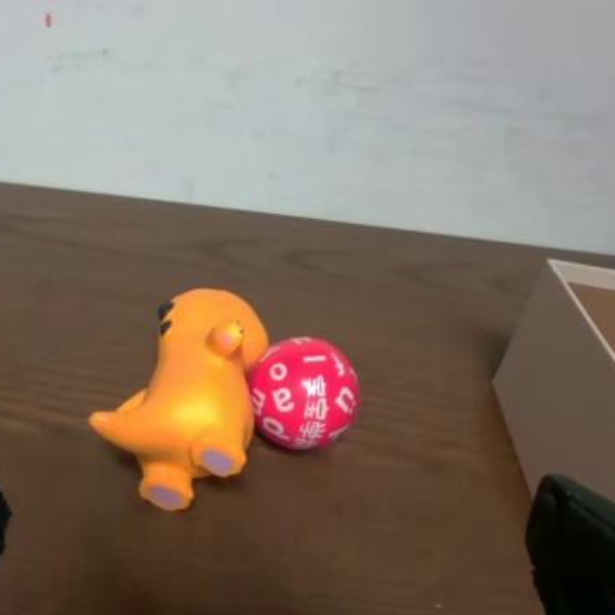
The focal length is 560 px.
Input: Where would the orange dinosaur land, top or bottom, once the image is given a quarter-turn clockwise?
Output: top
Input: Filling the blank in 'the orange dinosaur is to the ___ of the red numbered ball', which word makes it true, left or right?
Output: left
